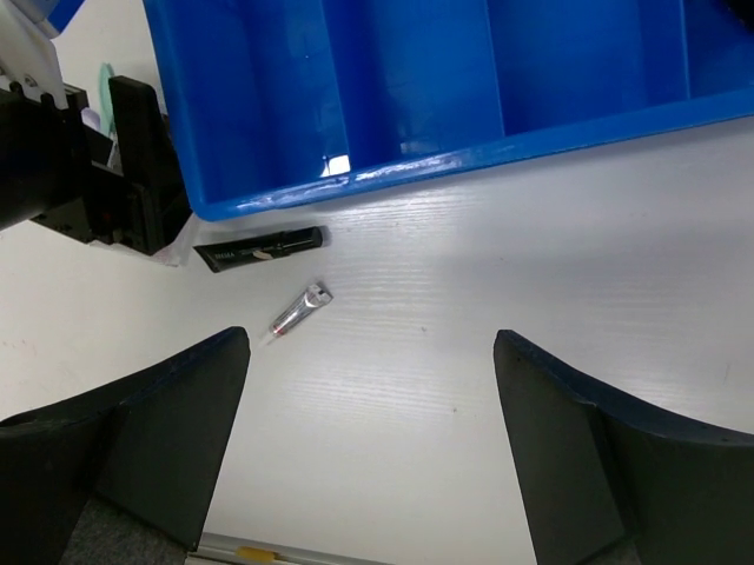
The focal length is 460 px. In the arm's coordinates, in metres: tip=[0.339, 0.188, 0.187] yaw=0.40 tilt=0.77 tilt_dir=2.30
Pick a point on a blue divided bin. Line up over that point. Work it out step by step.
Blue divided bin: pixel (304, 100)
Where the gripper would land: (456, 270)
Offset right in the picture ≈ -0.105 m
Offset up in the picture ≈ 0.114 m
Picture right, in the arm's axes = (cos(yaw), sin(yaw)) = (cos(0.40), sin(0.40)) = (0.921, 0.389)
Picture up, in the arm's axes = (-sin(yaw), cos(yaw)) = (-0.389, 0.921)
Move = offset right × picture right + offset up × picture up = -0.105 × (0.921, 0.389) + 0.114 × (-0.389, 0.921) = (-0.141, 0.064) m
Target = tip + move = (0.339, 0.188) + (-0.141, 0.064) = (0.198, 0.252) m
Length of the move = √((-0.141)² + 0.064²) = 0.155 m
Lined up before moving (within 0.02 m)? 0.155 ≥ 0.02, so no
